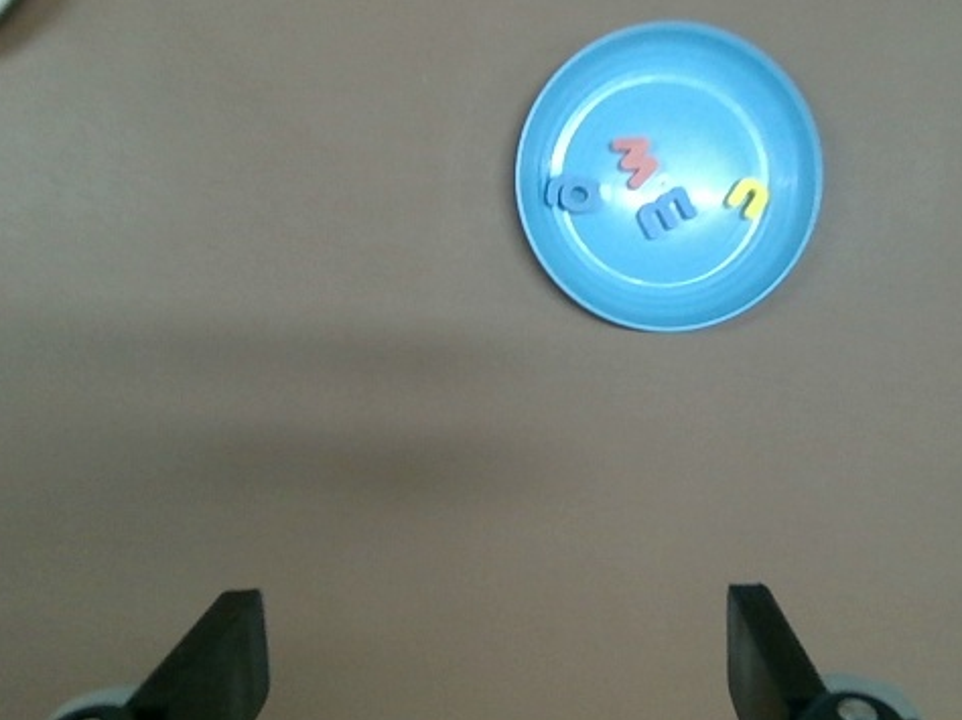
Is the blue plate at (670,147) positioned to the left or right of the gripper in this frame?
I'd say right.
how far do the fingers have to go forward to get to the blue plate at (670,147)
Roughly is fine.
Still 37 cm.
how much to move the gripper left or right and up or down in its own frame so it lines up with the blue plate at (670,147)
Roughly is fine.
You'd move 9 cm right and 13 cm up.
